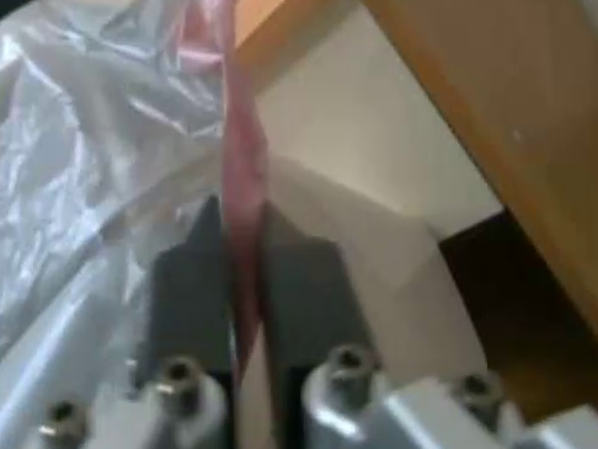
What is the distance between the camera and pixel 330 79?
13.55 inches

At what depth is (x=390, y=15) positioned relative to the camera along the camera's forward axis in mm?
321

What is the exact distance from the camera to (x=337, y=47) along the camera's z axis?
0.332 metres

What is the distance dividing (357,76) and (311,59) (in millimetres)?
26

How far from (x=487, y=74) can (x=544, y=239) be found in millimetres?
82

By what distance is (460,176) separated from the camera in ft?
1.222

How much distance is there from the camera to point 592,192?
486 mm

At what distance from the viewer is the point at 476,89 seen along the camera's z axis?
368 millimetres

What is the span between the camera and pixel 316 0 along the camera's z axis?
29.6cm

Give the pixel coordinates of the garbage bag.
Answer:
[32,135]

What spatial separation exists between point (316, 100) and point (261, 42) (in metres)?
0.055

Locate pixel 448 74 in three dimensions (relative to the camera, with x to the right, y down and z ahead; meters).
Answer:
(0.080, -0.063, 0.344)

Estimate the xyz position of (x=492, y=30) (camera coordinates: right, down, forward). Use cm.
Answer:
(12.8, -10.0, 42.5)

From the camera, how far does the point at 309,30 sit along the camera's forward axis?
0.327m
